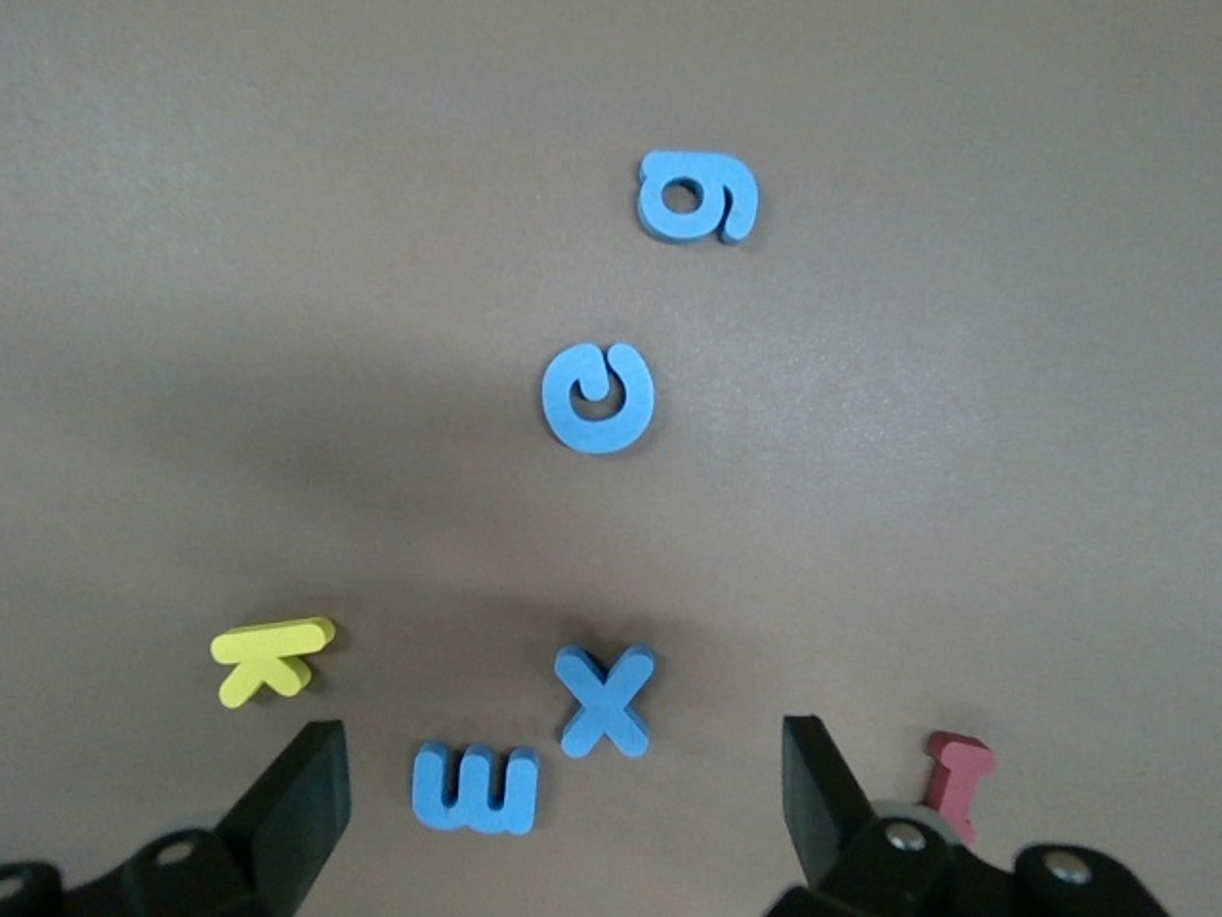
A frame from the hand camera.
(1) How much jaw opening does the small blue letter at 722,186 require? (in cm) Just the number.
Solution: 3.3
